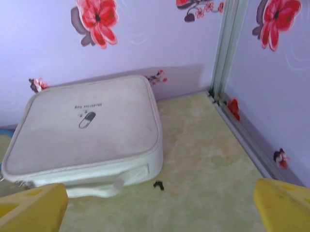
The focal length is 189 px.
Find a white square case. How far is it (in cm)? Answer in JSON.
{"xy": [87, 131], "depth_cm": 32.3}
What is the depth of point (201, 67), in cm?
49.6
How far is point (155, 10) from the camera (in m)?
0.376
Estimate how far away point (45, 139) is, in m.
0.314
